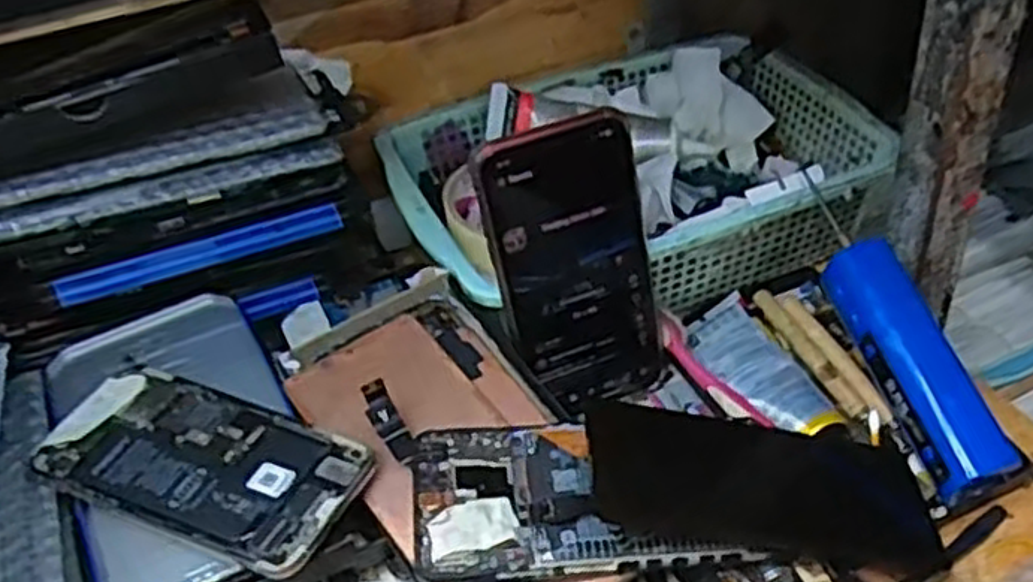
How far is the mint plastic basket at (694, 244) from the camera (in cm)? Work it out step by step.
Edges: (418, 244), (896, 132)
Real span across the view ≈ 28.7 cm
Apparent span = √((896 - 418)² + (244 - 132)²) = 491 px
Focal length ≈ 960 px
Distance = focal length · real span / apparent span = 960 · 28.7 / 491 = 56.1 cm
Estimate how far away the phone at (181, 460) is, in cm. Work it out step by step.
Edges: (73, 410), (337, 520)
Real span across the view ≈ 12.5 cm
Apparent span = √((337 - 73)² + (520 - 410)²) = 286 px
Distance = focal length · real span / apparent span = 960 · 12.5 / 286 = 42.0 cm
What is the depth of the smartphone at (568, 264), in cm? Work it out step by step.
Edges: (543, 125), (603, 399)
Real span across the view ≈ 13.7 cm
Apparent span = √((603 - 543)² + (399 - 125)²) = 280 px
Distance = focal length · real span / apparent span = 960 · 13.7 / 280 = 47.0 cm
